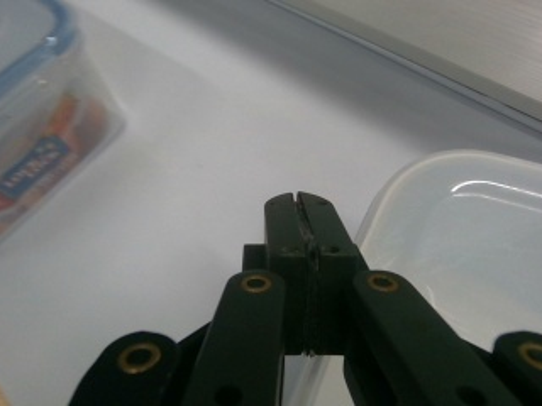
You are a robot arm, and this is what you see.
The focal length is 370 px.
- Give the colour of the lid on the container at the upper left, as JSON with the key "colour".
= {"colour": "blue"}
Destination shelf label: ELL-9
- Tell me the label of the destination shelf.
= The destination shelf label is ELL-9.
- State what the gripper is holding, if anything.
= The gripper isn't holding anything.
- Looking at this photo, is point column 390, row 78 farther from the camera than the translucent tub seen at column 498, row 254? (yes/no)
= yes
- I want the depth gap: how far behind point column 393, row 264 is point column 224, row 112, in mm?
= 42
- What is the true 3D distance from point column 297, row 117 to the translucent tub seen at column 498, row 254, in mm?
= 116
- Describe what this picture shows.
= A black two-fingered gripper points over a white surface, with a clear lidded container of orange-red contents at the upper left and a translucent whitish tub on the right.
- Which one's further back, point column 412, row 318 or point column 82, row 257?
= point column 82, row 257
